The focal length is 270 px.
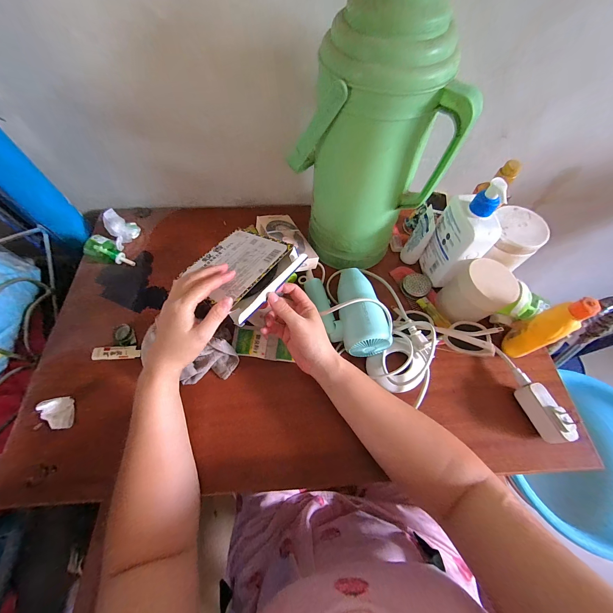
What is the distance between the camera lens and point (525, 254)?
395 millimetres

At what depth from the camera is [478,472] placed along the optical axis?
0.959 feet

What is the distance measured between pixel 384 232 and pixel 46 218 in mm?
570

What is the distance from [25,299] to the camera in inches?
17.46

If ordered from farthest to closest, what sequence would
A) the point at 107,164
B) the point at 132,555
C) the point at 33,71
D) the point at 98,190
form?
the point at 98,190, the point at 107,164, the point at 33,71, the point at 132,555

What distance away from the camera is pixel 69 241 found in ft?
1.634

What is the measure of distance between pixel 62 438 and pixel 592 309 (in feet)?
2.281

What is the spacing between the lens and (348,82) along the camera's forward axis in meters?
0.258

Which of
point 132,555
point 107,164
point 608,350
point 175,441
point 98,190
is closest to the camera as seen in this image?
point 132,555

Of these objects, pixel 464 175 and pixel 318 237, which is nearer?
pixel 318 237

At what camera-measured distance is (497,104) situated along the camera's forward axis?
428 mm

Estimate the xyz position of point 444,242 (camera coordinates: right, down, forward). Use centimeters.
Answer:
(21.7, -10.0, 42.3)

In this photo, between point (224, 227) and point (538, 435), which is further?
point (224, 227)

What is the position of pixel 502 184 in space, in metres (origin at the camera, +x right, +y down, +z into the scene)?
(0.246, -0.154, 0.337)

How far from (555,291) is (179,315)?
135.8 cm

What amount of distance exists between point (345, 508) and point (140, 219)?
27.22 inches

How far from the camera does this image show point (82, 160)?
47.1 cm

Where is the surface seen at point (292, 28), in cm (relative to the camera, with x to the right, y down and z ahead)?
(-1.8, -35.4, 34.2)

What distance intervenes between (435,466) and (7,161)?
0.705 m

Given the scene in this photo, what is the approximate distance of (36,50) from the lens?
34.7cm

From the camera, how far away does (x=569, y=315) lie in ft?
1.093

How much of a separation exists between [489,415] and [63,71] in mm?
769
